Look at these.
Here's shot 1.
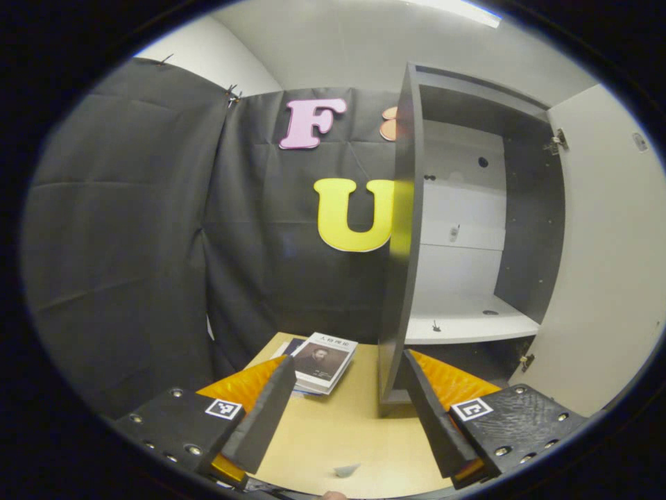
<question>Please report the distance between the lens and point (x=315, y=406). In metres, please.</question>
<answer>0.490</answer>
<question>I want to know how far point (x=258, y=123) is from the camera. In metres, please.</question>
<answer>0.865</answer>
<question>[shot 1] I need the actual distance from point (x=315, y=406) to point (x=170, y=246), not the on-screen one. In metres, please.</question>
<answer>0.799</answer>
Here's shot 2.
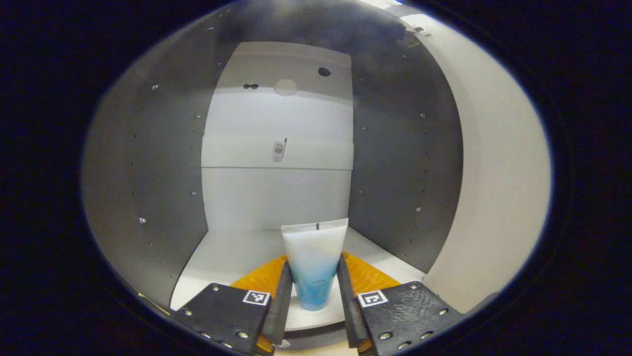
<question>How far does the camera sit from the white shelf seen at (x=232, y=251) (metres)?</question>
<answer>0.235</answer>
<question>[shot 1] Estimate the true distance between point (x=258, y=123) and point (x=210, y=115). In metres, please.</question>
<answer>0.267</answer>
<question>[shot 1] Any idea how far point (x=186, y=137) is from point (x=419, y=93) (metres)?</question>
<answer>0.911</answer>
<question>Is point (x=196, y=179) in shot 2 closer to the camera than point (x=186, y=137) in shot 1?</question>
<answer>yes</answer>
